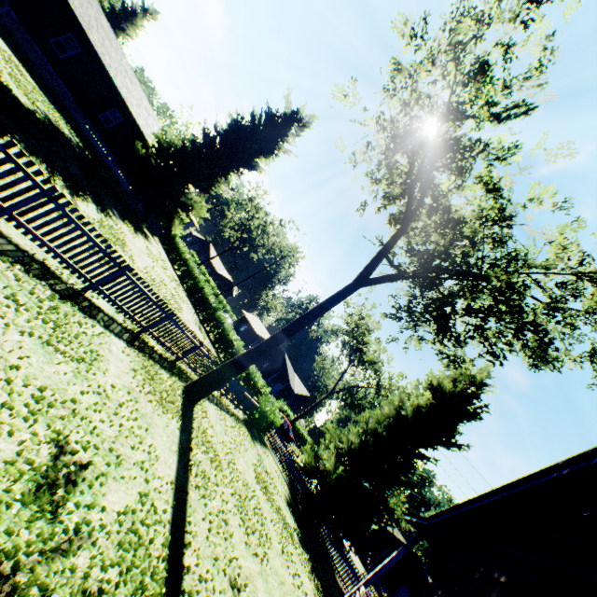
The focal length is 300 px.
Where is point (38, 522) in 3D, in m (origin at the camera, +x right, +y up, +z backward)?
(-3.01, -2.60, -3.46)

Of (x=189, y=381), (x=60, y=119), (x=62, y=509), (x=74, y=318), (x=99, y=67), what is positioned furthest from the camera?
(x=99, y=67)

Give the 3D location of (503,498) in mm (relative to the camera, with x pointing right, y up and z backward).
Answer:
(3435, -3357, -5008)

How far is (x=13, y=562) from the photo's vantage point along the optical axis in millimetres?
3000

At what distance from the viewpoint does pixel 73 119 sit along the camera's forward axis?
24.6m

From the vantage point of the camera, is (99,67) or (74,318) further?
(99,67)

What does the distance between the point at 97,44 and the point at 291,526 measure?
3416 centimetres

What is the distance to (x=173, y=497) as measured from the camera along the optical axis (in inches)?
251

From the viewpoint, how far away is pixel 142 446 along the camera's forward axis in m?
6.40

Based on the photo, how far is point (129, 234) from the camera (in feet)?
62.6

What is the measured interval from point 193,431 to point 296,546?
8260 mm

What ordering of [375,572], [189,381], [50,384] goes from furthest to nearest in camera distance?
[189,381] > [375,572] > [50,384]

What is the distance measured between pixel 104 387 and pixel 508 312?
41.1 ft

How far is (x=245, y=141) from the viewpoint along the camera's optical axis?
29234 mm

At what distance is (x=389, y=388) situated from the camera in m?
42.3

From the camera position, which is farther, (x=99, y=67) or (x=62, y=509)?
(x=99, y=67)

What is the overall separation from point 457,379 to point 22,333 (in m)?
23.0

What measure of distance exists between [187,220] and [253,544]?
2919cm

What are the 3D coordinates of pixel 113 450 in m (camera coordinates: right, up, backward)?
(-3.32, -2.72, -5.35)

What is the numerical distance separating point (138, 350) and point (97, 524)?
18.6 feet

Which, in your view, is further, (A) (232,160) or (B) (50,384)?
(A) (232,160)

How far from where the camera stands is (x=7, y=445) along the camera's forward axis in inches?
144

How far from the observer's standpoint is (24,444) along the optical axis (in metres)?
3.86
